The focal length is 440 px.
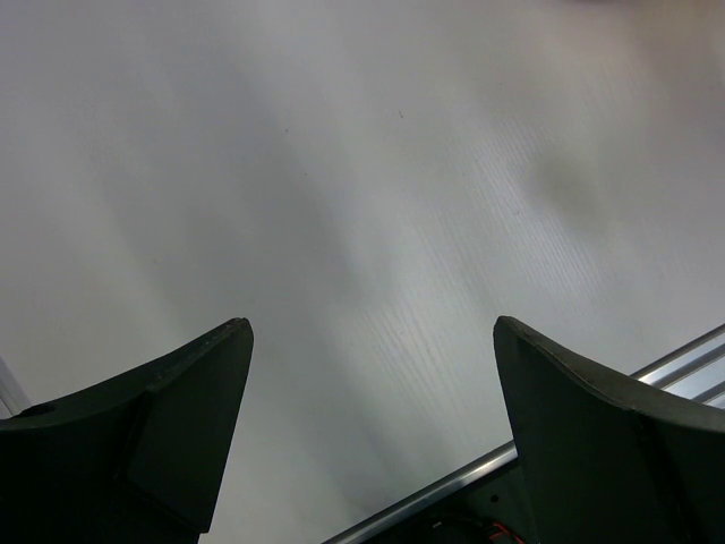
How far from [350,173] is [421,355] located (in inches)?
5.93

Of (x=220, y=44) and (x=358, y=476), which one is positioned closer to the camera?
(x=220, y=44)

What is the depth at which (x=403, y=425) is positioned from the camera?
1.161 ft

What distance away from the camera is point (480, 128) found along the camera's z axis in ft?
1.10

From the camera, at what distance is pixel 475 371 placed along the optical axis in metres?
0.35

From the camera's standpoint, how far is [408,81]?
0.33 meters

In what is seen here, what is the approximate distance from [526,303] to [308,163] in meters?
0.20

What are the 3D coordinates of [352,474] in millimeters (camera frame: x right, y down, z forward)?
(-12, 162, 354)

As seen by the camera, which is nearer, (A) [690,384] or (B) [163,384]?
(B) [163,384]

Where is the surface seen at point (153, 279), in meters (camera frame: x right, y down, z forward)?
(-0.160, 0.005, 0.328)

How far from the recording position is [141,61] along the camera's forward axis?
12.31 inches

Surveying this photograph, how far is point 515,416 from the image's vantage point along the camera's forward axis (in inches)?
4.95

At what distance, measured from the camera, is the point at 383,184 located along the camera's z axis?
334 millimetres

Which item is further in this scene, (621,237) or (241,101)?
(621,237)

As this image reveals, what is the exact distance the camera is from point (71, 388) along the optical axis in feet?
1.08

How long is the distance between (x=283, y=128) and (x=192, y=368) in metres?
0.26

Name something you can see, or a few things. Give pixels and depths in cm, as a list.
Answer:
- metal rail (680, 357): 36.7 cm

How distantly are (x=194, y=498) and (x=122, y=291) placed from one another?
0.881 feet
